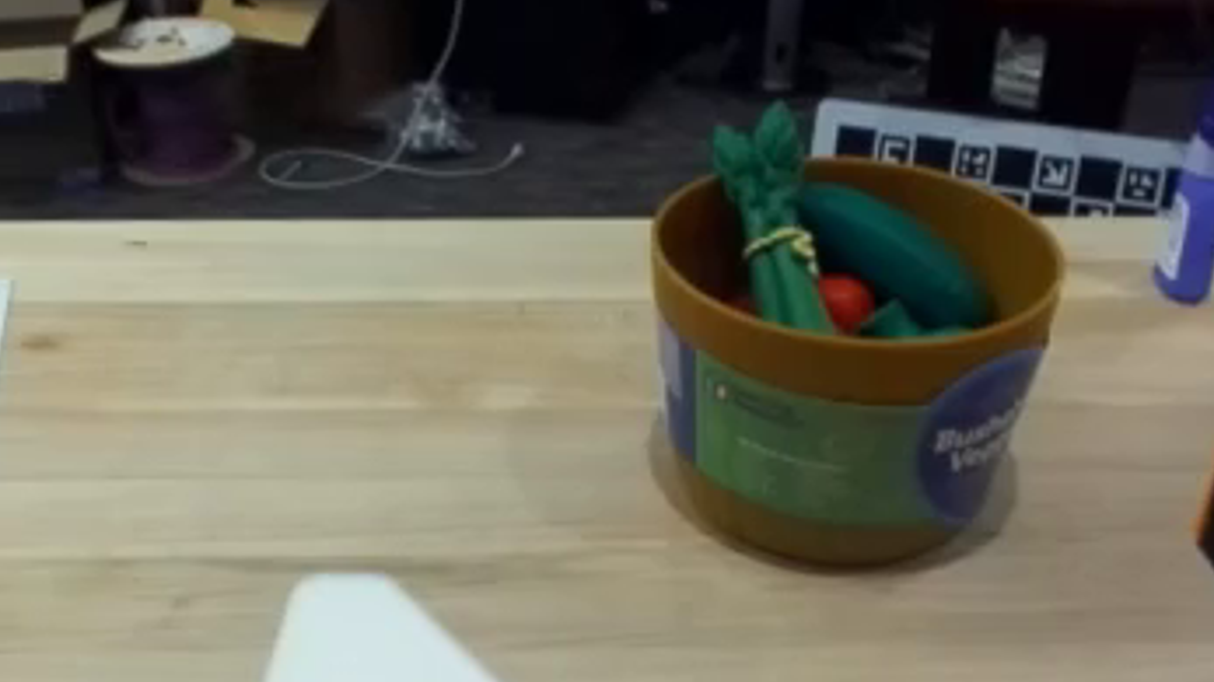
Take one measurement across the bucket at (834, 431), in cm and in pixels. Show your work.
Real size ≈ 12.3 cm
Edges: (662, 363), (1037, 363)
Size in pixels = 1037 − 662 = 375 px
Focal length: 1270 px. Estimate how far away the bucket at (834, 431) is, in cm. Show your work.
Distance = focal length × real size / size in pixels = 1270 × 12.3 / 375 = 41.7 cm
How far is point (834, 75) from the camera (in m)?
3.32
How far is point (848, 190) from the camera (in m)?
0.49
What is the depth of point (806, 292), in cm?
44.8
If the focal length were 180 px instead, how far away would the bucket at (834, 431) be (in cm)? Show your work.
Distance = focal length × real size / size in pixels = 180 × 12.3 / 375 = 5.9 cm
